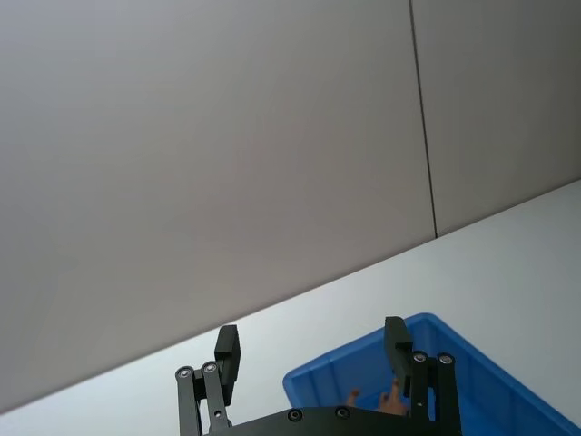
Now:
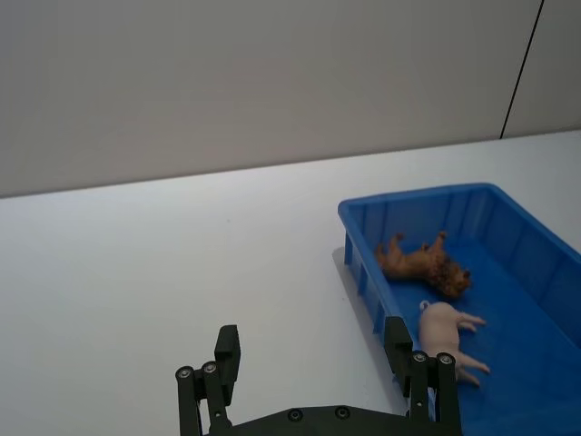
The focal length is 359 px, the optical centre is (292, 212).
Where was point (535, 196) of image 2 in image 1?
[481, 296]
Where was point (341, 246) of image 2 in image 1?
hidden
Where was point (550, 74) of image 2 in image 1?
[457, 174]
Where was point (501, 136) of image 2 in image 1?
[436, 235]
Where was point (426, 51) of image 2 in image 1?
[342, 185]
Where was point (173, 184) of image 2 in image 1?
[125, 373]
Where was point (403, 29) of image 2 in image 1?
[315, 173]
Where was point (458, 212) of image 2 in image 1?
hidden
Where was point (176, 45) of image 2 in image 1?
[106, 240]
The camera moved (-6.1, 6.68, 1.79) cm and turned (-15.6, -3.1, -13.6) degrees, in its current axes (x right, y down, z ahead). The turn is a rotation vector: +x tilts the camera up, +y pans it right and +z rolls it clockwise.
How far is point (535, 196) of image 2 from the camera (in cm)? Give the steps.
Same point in image 1: (481, 296)
Lens distortion: small
With the camera's turn undone = (481, 296) rotated by (15.6, 3.1, 13.6) degrees = (484, 242)
Parallax in x = 484 - 535 = -51 px
Pixels from centre = 484 - 292 = 192 px
Depth = (focal length * move right - pixels from centre * move ahead) / parallax = (359 * (-6.1) - 192 * 1.79) / (-51) = (-2189.9 - 343.68) / (-51) = -2533.58 / (-51) = 49.7 cm
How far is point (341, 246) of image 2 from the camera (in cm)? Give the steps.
Same point in image 1: hidden, so can't triangulate
Depth by eye ≈ 41.1 cm
